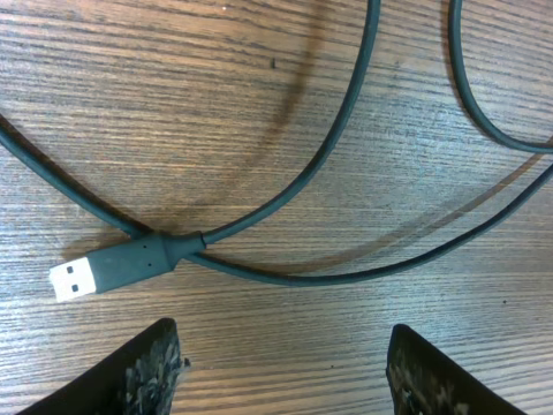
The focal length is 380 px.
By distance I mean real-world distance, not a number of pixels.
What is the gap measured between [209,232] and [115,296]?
4.1cm

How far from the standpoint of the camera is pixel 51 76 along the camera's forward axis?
10.9 cm

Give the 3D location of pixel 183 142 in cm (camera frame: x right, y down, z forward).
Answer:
(-3.1, -2.2, 12.6)

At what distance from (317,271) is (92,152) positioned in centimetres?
9.7

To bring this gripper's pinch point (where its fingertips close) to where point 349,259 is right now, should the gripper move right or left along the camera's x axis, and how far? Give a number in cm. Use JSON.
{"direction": "right", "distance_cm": 3.0}

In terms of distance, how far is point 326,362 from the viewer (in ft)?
0.593

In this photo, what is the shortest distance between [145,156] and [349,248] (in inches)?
3.53

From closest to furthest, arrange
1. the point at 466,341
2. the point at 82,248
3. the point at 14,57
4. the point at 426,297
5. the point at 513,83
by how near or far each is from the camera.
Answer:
the point at 14,57 → the point at 82,248 → the point at 513,83 → the point at 426,297 → the point at 466,341

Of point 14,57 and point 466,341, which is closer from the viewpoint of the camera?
point 14,57

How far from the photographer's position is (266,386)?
175 mm

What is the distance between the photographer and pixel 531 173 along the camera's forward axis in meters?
0.176

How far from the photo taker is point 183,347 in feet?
0.506

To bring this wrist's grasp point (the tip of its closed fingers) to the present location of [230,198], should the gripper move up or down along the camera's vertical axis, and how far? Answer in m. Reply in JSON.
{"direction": "up", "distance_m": 0.037}

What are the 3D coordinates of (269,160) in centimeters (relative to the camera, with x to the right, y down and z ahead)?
(-0.3, -1.7, 13.6)

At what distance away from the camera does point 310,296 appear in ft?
0.537

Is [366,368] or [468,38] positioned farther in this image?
[366,368]

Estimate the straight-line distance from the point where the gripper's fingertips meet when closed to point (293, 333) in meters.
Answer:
0.077

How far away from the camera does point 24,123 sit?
11.1 centimetres

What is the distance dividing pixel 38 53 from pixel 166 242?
68 millimetres

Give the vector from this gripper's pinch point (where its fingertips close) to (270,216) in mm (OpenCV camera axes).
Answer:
(-5, -31, 49)

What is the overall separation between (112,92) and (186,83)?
0.073 ft

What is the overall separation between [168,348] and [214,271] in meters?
0.058

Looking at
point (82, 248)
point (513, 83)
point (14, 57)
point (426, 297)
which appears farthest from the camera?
point (426, 297)

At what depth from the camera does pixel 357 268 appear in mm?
165

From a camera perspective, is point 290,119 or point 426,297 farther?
point 426,297

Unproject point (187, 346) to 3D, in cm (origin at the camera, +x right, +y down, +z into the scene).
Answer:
(-3.7, 5.7, 15.5)

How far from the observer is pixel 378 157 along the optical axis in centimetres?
14.8
